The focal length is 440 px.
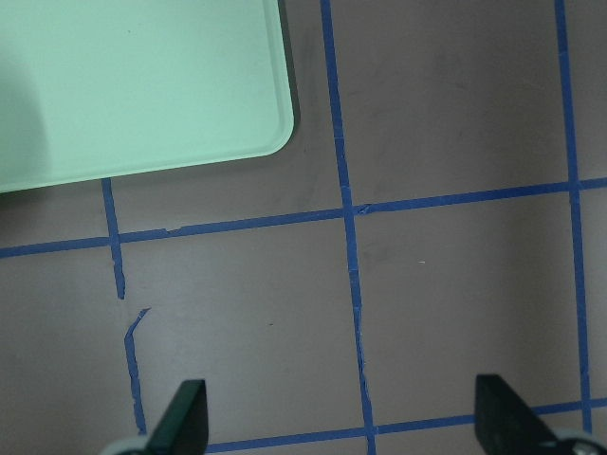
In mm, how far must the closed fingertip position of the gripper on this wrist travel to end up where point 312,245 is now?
299

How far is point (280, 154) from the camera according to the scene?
1.466 feet

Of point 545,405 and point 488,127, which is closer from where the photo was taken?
point 488,127

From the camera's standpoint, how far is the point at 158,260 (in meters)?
0.456

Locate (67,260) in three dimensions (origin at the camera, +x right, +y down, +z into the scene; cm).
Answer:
(-24.5, 3.2, 45.5)

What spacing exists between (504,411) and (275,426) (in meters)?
0.396

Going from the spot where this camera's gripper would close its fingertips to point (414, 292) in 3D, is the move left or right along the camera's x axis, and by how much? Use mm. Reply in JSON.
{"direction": "right", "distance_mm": 104}

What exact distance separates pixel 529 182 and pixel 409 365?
0.751ft

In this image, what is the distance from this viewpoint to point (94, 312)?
1.510 ft

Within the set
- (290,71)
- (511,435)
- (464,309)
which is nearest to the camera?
(511,435)

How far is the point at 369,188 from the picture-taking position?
452 millimetres

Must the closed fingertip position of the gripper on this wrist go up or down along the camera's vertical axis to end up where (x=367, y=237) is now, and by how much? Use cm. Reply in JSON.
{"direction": "up", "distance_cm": 4.9}

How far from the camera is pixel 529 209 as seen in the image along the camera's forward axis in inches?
17.95

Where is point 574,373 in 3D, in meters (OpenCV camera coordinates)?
(0.292, 0.156, 0.475)

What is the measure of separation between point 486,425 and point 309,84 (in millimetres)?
370

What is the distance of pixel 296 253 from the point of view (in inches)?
18.00

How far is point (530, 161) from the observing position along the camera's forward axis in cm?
45.1

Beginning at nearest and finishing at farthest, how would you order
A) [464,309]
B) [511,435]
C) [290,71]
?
[511,435], [290,71], [464,309]

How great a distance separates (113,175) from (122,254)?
0.081m

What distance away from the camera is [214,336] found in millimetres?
465

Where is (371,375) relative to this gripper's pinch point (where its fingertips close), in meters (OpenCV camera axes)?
(0.059, 0.099, 0.311)

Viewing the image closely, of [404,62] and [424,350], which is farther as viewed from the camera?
[424,350]

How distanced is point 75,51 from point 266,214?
0.807 feet

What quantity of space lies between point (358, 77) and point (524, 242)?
0.797 feet

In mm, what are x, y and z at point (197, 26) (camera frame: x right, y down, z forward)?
(-105, -199, 430)

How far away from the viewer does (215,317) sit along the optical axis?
463 millimetres
